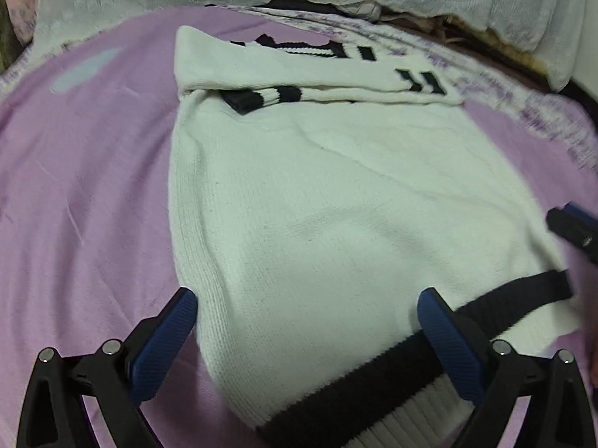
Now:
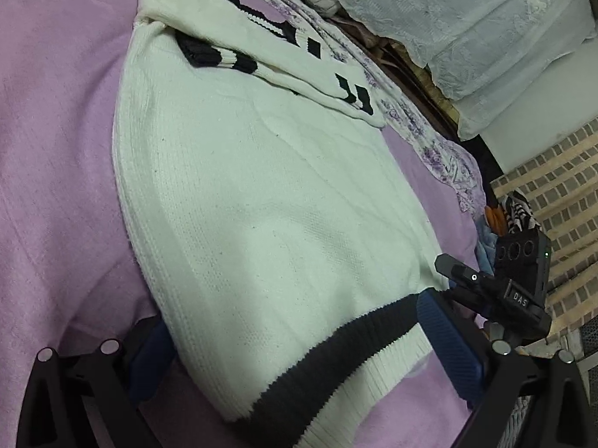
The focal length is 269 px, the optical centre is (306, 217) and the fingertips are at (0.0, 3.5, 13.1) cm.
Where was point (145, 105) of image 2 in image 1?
[193, 161]
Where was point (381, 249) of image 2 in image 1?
[471, 232]
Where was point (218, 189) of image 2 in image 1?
[268, 211]
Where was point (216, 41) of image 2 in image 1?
[254, 85]
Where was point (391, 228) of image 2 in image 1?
[485, 205]
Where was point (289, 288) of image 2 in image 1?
[348, 291]
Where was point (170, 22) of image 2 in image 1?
[207, 86]
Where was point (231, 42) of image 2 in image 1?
[269, 81]
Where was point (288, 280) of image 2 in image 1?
[348, 283]
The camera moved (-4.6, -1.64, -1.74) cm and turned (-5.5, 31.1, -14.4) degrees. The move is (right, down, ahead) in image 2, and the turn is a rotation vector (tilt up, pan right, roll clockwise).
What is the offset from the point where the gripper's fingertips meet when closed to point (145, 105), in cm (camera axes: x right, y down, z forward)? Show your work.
In image 1: (193, 161)
Lens distortion: too large to triangulate
Depth by eye ≈ 11.7 cm
Right of the camera ≈ -8.8 cm
Down from the camera ≈ -6.1 cm
From the fingertips = (right, down, depth) - fingertips = (-8.8, -6.1, 11.7) - (0.0, 3.5, 13.1) = (-8.8, -9.6, -1.4) cm
Would the fingertips close on that exact spot? no
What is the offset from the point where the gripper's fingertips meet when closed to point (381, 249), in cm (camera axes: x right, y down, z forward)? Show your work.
In image 1: (471, 232)
Lens distortion: too large to triangulate
Depth by eye ≈ 19.2 cm
Right of the camera ≈ 5.5 cm
Down from the camera ≈ 2.4 cm
From the fingertips = (right, down, depth) - fingertips = (5.5, 2.4, 19.2) - (0.0, 3.5, 13.1) = (5.5, -1.1, 6.1) cm
Would the fingertips close on that exact spot? no
